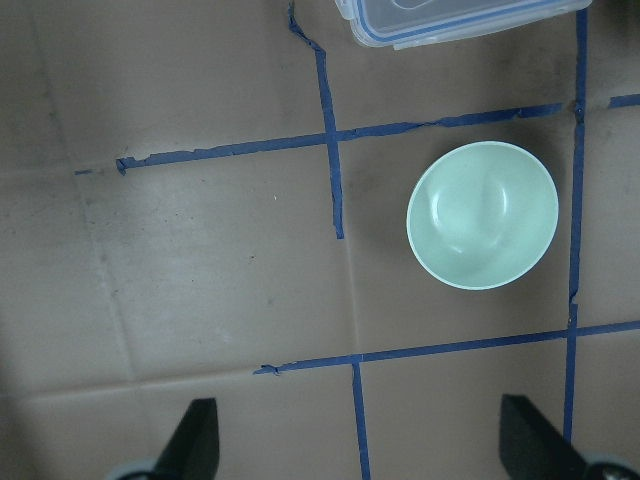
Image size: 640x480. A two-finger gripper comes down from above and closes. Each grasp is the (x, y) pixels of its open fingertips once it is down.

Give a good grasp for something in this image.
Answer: [[423, 276], [454, 234]]

